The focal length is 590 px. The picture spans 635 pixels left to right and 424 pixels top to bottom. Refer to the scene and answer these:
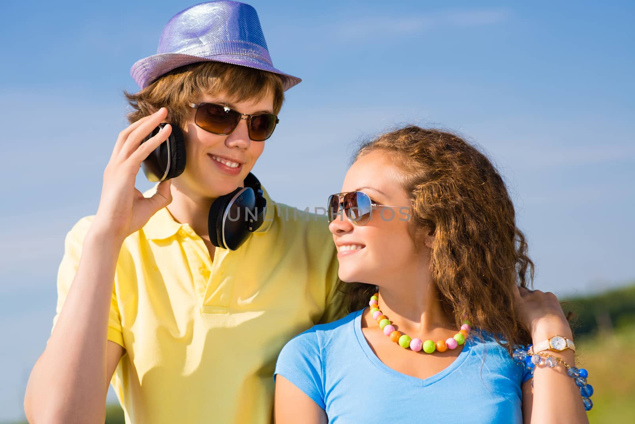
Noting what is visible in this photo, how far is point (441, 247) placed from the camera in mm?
2873

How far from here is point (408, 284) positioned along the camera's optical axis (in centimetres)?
292

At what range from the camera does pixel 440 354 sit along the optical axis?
2.84m

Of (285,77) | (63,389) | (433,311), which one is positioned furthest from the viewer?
(285,77)

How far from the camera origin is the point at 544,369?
8.72 feet

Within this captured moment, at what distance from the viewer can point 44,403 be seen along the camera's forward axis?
2.50 m

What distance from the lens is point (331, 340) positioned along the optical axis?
9.65 feet

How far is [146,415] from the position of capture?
290cm

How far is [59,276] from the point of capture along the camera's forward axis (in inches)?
123

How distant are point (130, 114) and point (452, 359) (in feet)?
7.48

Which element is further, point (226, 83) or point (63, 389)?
point (226, 83)

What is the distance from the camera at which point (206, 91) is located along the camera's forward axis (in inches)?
123

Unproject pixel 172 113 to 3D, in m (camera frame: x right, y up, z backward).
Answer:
(-0.78, 0.53, -3.20)

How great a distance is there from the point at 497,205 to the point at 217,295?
4.91 feet

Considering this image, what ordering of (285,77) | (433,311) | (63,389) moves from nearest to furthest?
(63,389), (433,311), (285,77)

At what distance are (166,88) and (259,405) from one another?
174 centimetres

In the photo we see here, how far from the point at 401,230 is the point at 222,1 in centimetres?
165

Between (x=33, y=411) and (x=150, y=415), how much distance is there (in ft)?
1.79

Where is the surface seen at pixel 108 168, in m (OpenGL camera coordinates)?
(-1.03, 0.21, -2.92)

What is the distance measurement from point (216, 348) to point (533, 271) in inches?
69.0

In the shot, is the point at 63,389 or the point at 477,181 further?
the point at 477,181

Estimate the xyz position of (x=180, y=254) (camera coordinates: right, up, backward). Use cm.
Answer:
(-73, -22, -314)
